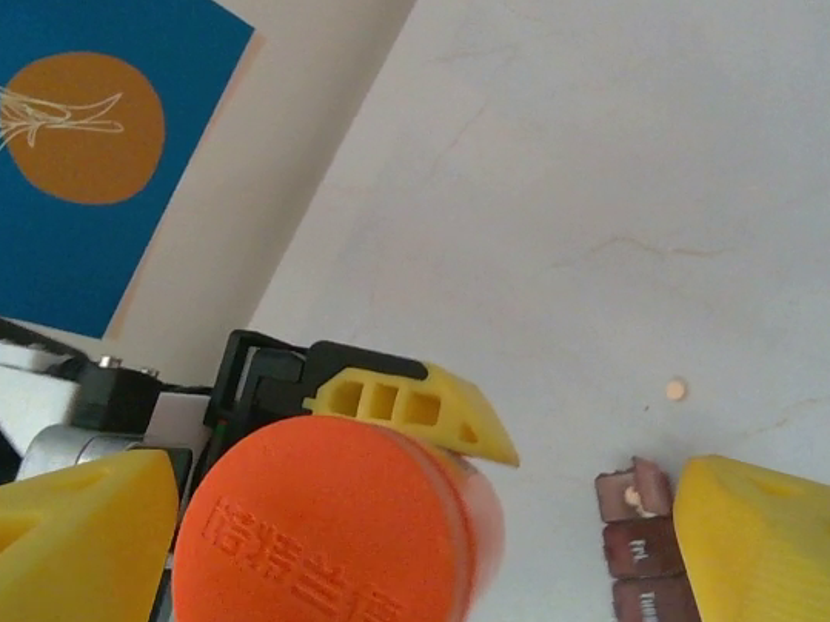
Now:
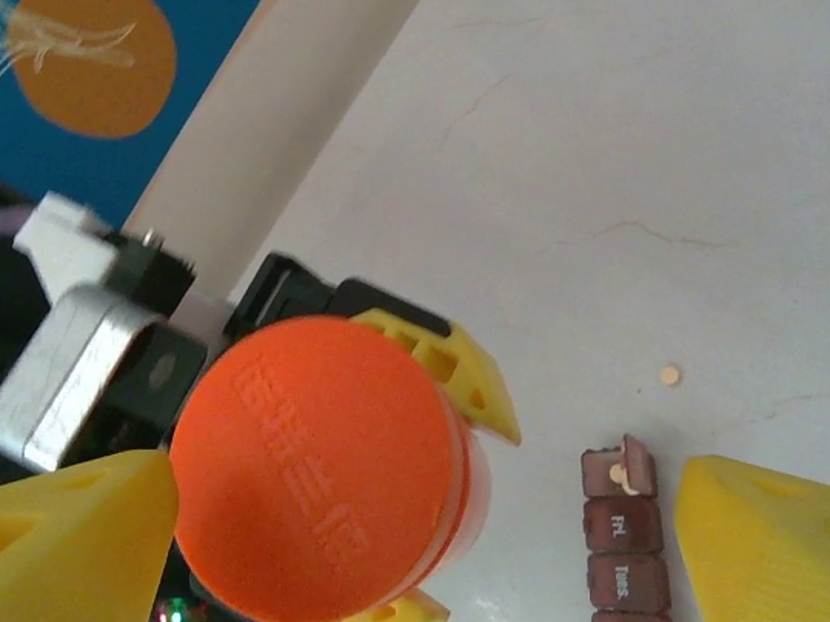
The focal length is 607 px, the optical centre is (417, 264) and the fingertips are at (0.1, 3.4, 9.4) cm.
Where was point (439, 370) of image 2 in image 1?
[425, 412]
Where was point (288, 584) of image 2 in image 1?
out of view
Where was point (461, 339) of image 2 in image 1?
[441, 378]
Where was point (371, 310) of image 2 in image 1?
[345, 370]
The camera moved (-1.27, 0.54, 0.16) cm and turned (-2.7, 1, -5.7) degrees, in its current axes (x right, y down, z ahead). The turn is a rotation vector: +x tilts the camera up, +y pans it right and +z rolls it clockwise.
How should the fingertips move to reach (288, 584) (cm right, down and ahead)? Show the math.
In image 1: out of view, so can't triangulate
Estimated depth ≈ 9.3 cm
Right of the camera = (x - centre x) × depth / focal length = (288 - 417) × 9.3 / 607 = -2.0 cm
Down from the camera = (y - centre y) × depth / focal length = (584 - 264) × 9.3 / 607 = 4.9 cm
From the fingertips = (right, down, depth) - fingertips = (-2.0, 4.9, 9.3) - (0.1, 3.4, 9.4) = (-2.1, 1.5, -0.1) cm
Between the fingers? maybe
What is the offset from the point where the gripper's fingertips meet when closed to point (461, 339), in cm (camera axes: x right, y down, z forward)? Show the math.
In image 1: (441, 378)
Lens distortion: small
Corrected for the turn = (441, 378) rotated by (2.7, -1, 5.7) degrees = (420, 350)
Shift in x = 420 - 461 = -41 px
Pixels from centre = 420 - 417 = 3 px
Depth = (focal length × move right - pixels from centre × move ahead) / shift = (607 × (-1.27) - 3 × 0.16) / (-41) = (-770.89 - 0.48) / (-41) = -771.37 / (-41) = 18.8 cm
Right of the camera = (x - centre x) × depth / focal length = (461 - 417) × 18.8 / 607 = 1.4 cm
Down from the camera = (y - centre y) × depth / focal length = (339 - 264) × 18.8 / 607 = 2.3 cm
From the fingertips = (right, down, depth) - fingertips = (1.4, 2.3, 18.8) - (0.1, 3.4, 9.4) = (1.3, -1.1, 9.4) cm
Between the fingers? no
